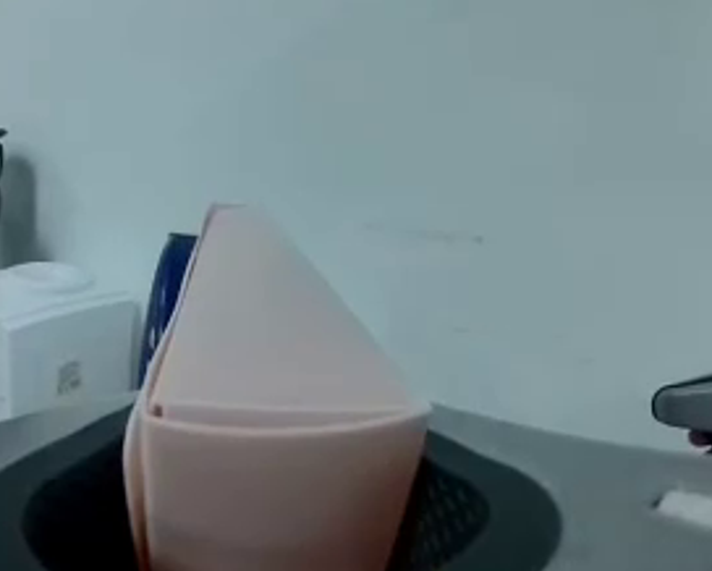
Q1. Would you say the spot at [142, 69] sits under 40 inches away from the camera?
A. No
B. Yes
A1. B.

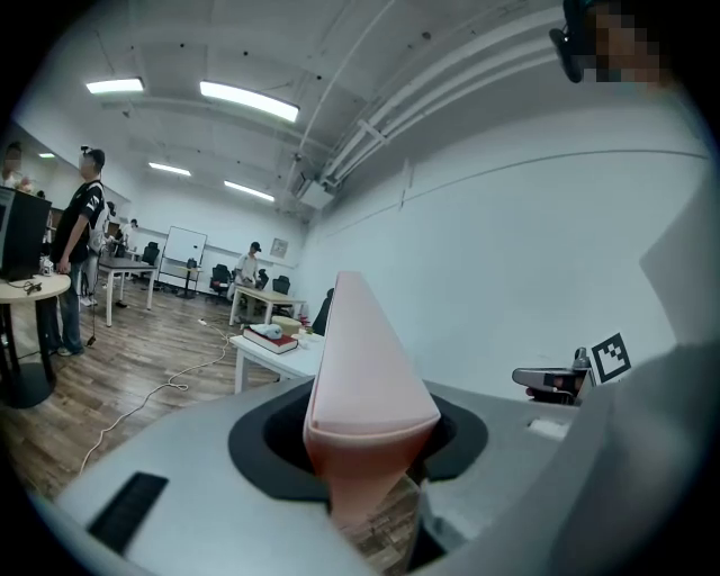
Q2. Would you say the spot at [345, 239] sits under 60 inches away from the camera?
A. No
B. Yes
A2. A.

